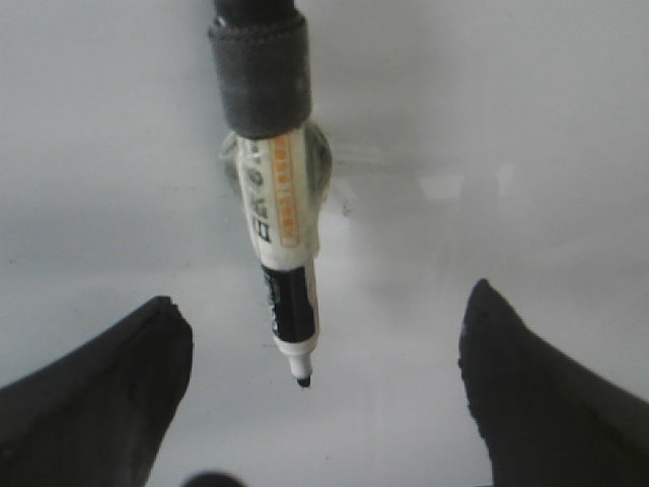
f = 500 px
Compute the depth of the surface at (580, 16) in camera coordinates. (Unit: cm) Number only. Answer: 12.8
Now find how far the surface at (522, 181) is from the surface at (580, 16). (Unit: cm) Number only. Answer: 5.0
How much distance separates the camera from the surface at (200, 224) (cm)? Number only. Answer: 15.7
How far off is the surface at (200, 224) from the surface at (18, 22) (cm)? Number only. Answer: 7.0
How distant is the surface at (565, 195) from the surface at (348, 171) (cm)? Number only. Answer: 7.4
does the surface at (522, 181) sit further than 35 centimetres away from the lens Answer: Nope
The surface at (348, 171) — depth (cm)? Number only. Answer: 15.0
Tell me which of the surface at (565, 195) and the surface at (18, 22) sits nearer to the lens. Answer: surface at (18, 22)
